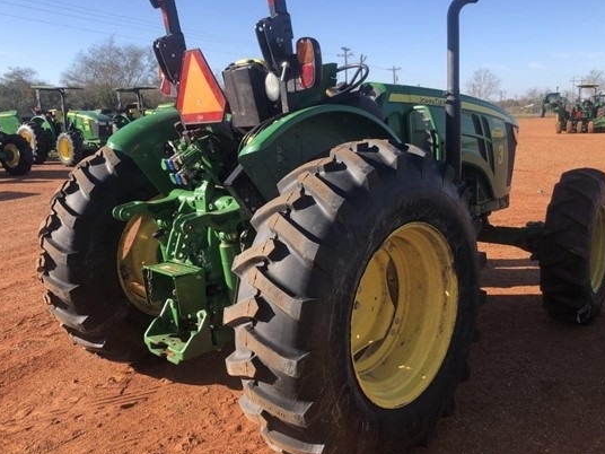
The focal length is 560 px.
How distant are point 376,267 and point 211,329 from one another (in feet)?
3.06

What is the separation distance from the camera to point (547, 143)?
2262 cm

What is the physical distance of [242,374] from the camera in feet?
7.21

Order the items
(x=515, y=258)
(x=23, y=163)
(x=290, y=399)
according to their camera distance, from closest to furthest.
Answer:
(x=290, y=399)
(x=515, y=258)
(x=23, y=163)

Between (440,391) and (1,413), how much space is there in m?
2.53

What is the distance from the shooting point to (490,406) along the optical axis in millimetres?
3182

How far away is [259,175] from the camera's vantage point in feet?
9.18

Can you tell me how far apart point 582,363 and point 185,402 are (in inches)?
101

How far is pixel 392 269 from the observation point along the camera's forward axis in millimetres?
3053

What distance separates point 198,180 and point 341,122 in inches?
37.6

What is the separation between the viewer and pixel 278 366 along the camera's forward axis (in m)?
2.14

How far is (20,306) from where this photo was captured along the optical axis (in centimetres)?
519

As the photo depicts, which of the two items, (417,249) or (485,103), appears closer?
(417,249)

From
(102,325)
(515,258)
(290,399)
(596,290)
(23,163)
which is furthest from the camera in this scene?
(23,163)

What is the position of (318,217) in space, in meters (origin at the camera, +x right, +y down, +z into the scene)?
(0.06, -0.04, 2.21)

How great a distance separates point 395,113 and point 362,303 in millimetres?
1712

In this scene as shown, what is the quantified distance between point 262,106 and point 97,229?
4.19 ft

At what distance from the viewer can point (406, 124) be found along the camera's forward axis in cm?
418

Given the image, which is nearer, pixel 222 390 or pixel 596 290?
pixel 222 390

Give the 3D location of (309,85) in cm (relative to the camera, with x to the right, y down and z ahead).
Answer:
(4, -72, 285)

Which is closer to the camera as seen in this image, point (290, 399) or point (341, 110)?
point (290, 399)

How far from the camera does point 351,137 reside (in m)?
3.16

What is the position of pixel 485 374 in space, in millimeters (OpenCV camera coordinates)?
(1168, 937, 3560)
